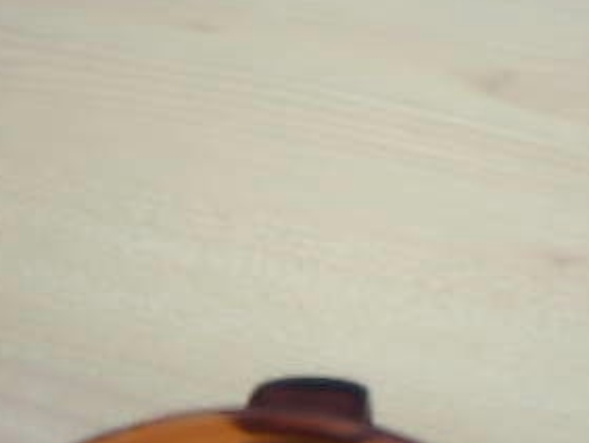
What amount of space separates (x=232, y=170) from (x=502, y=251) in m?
0.070

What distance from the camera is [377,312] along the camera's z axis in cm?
19.6

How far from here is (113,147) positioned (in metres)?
0.244

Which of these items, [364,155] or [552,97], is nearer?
[364,155]

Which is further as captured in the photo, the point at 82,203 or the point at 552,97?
the point at 552,97

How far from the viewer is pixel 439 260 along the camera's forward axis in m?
0.210

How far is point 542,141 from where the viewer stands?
252 millimetres

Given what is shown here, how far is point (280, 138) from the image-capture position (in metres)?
0.250

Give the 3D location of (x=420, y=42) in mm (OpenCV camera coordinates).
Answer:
(40, -56, 298)

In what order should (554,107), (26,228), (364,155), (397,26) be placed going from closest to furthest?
(26,228), (364,155), (554,107), (397,26)

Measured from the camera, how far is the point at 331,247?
0.699ft

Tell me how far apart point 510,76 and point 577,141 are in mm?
38

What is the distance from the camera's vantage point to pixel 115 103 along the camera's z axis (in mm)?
262

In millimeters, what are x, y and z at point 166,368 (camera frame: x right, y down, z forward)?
(-24, 28, 182)

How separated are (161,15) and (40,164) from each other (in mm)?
89

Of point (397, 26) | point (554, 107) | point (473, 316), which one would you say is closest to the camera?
point (473, 316)

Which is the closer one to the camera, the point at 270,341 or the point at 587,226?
the point at 270,341

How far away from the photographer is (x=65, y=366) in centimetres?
18.2

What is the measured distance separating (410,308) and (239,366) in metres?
0.039

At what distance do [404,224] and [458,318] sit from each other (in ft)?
0.109

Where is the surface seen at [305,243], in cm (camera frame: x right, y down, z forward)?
(0.3, 0.5, 21.4)

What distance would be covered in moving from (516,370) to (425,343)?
0.062 ft

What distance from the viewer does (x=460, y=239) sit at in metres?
0.216
